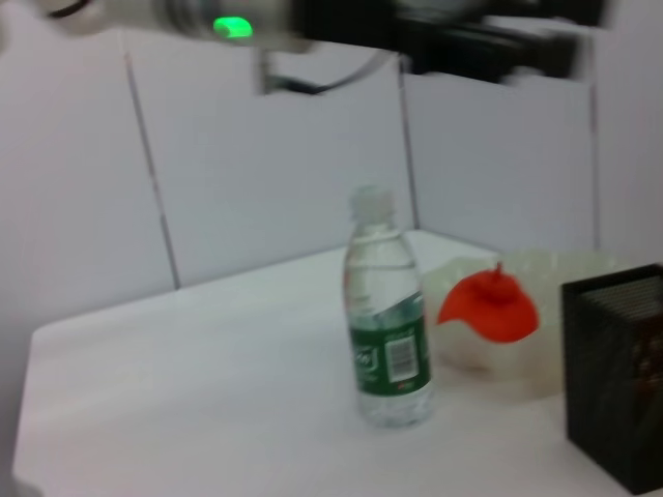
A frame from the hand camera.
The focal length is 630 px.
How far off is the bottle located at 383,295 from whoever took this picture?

Looks like 0.446 m.

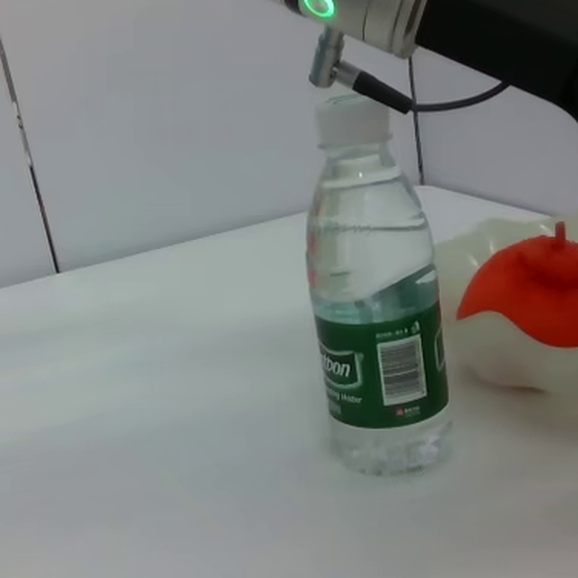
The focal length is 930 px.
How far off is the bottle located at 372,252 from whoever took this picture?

Looks like 0.410 m.

